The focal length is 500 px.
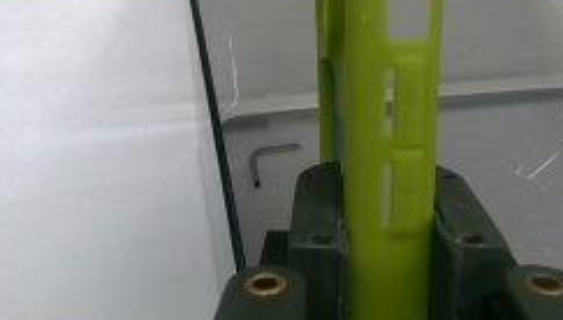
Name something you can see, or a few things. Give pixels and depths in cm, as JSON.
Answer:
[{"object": "lime-green phone case", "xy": [385, 142], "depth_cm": 8.3}]

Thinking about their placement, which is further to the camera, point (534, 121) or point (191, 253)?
point (534, 121)

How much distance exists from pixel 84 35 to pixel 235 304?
204mm

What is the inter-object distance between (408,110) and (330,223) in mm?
23

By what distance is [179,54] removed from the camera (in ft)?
0.785

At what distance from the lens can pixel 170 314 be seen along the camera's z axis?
17.3 cm

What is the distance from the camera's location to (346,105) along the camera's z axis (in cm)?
8.5

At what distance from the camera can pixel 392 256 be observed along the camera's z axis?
0.085 meters

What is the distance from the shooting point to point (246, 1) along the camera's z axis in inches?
10.40

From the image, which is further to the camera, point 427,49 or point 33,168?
point 33,168

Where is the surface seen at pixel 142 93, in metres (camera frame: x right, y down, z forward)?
(-0.060, -0.028, 0.224)

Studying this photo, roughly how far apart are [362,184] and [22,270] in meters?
0.141

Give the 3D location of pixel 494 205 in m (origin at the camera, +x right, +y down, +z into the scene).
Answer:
(0.092, 0.020, 0.209)

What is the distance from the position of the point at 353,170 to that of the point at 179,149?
0.136m

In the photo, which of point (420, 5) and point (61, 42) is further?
point (61, 42)

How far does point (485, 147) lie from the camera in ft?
0.745

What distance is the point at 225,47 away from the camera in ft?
0.805

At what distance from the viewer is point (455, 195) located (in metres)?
0.092
